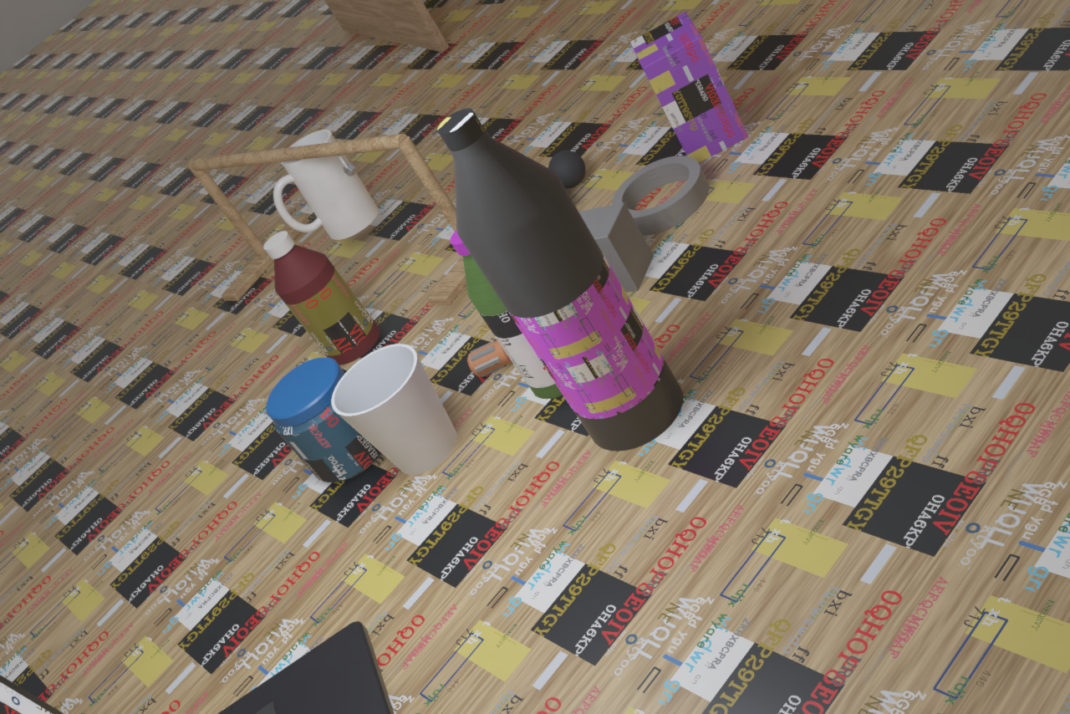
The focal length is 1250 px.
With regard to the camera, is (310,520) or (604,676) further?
(310,520)

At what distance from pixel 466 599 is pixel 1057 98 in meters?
0.68

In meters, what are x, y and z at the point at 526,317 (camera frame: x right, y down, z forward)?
(-0.007, -0.031, 0.966)

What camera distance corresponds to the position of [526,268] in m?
0.93

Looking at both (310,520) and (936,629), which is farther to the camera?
(310,520)

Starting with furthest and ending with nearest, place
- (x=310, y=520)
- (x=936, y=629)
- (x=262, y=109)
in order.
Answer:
(x=262, y=109) → (x=310, y=520) → (x=936, y=629)

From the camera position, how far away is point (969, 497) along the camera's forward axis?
83.6 cm

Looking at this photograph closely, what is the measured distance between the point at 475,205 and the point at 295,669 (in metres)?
0.41

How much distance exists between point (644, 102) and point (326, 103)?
28.97 inches

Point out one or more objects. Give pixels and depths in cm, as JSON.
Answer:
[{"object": "bottle", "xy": [321, 300], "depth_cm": 133.1}, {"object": "mug", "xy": [327, 192], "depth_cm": 148.9}]

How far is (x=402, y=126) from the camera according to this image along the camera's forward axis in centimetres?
181.3

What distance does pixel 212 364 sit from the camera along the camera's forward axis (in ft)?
5.05

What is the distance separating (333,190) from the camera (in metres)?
1.49

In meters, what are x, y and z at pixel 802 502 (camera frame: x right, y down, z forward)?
(0.194, 0.106, 0.905)

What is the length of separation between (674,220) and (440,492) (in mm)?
368

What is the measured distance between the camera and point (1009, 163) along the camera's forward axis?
107.6cm

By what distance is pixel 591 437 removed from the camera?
1066 millimetres

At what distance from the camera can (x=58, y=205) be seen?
2361mm
